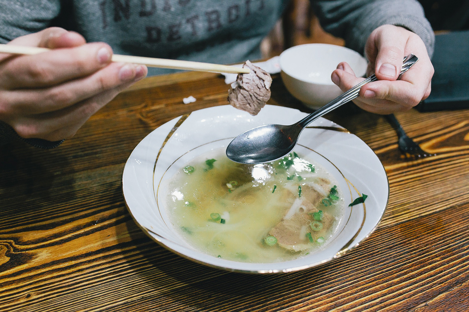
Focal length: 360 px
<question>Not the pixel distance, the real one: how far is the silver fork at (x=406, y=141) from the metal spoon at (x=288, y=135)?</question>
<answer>approximately 13.7cm</answer>
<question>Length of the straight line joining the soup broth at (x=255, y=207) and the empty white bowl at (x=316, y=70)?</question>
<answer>approximately 24.1cm</answer>
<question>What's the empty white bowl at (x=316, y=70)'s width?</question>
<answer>approximately 10.8cm</answer>
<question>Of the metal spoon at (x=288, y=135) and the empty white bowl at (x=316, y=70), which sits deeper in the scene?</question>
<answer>the empty white bowl</answer>
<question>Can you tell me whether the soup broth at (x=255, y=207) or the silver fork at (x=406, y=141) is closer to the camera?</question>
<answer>the soup broth</answer>
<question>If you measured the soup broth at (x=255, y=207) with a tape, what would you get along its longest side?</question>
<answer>approximately 15.3cm</answer>
